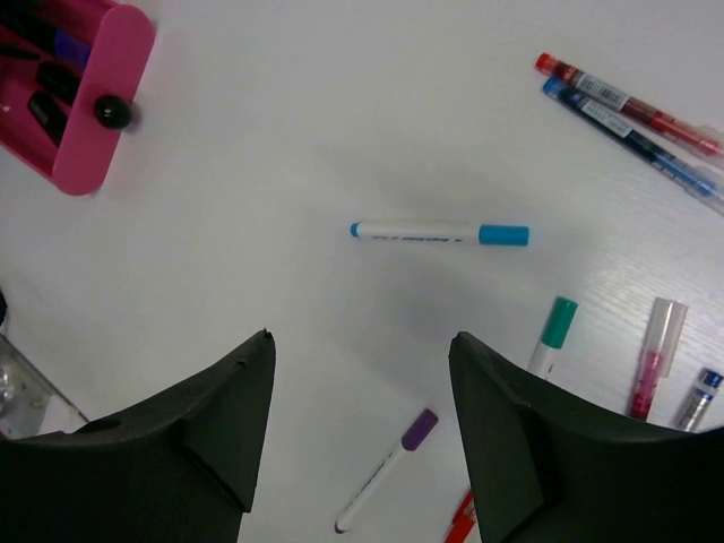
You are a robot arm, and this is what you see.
Tell me whether the spot at <135, 123> is closer to the camera than the spot at <562, 507>. Yes or no?
No

please estimate depth for the spot at <342, 45>
0.329 m.

How far off is the spot at <70, 62> from the spot at <342, 45>?
Close to 0.264 m.

